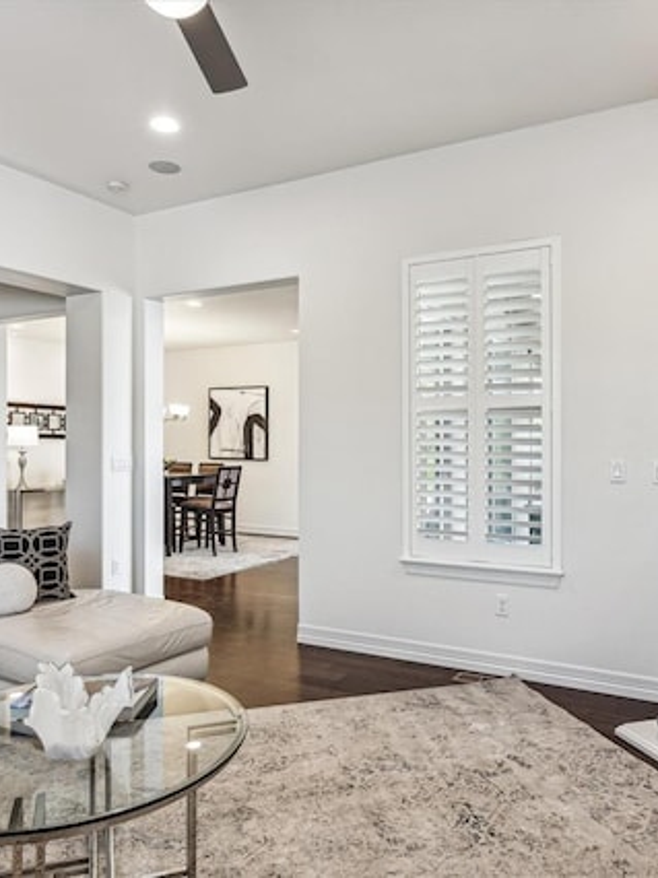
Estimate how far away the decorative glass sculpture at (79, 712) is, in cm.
182.4
